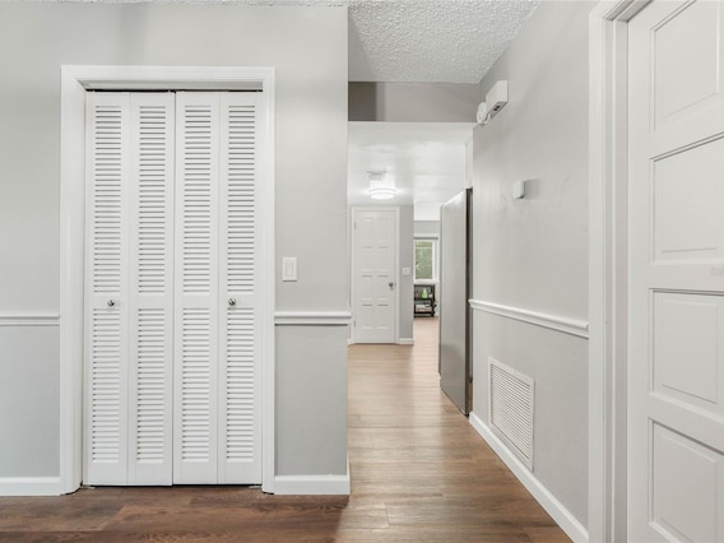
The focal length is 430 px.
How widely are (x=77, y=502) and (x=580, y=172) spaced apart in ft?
9.02

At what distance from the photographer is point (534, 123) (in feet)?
7.34

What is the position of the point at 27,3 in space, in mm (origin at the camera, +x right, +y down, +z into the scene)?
(-1661, -1331, 2083)

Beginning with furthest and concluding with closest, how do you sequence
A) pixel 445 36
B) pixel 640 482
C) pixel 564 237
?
pixel 445 36, pixel 564 237, pixel 640 482

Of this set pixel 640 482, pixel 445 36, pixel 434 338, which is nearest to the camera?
pixel 640 482

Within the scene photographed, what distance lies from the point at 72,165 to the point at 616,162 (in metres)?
2.44

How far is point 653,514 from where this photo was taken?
1.53 m

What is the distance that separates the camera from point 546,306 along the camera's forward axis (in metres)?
2.11

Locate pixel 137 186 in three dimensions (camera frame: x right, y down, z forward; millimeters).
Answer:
(-1157, -435, 2176)

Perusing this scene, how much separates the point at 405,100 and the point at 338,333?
1.93m

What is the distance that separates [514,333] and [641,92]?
4.50ft

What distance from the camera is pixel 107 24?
2102 mm

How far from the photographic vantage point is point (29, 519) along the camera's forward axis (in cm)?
190

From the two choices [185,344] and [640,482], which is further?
[185,344]

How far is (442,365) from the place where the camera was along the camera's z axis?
13.8 ft

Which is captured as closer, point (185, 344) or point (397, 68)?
point (185, 344)

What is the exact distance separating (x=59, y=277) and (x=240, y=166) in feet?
3.48

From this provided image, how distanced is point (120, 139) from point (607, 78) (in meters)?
2.22

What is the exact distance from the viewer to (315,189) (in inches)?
85.3

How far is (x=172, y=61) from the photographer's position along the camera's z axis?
211 centimetres

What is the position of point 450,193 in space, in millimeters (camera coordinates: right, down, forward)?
(1320, -1173, 6497)

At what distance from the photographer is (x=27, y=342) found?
2.11m

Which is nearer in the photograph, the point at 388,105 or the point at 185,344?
the point at 185,344
